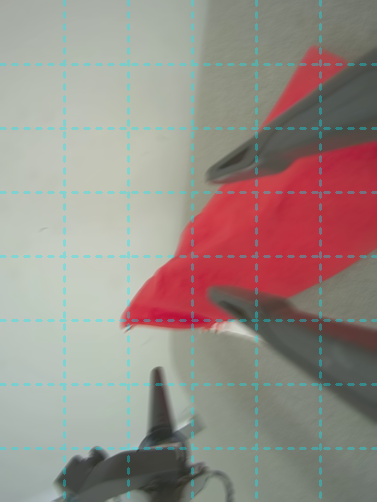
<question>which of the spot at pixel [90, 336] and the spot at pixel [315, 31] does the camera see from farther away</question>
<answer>spot at pixel [90, 336]</answer>
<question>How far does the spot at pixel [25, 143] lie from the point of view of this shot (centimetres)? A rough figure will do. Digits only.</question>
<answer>41</answer>
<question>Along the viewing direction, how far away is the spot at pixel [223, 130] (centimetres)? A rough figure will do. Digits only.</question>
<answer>33</answer>
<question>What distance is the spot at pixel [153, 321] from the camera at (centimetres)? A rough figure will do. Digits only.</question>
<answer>35</answer>
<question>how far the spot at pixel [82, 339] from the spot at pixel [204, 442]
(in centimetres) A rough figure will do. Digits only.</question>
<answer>70</answer>
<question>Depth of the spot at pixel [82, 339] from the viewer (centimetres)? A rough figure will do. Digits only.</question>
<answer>65</answer>
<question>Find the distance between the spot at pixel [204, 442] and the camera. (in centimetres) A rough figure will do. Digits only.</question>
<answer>102</answer>
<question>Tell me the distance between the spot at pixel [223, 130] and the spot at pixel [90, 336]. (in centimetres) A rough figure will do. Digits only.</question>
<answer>58</answer>
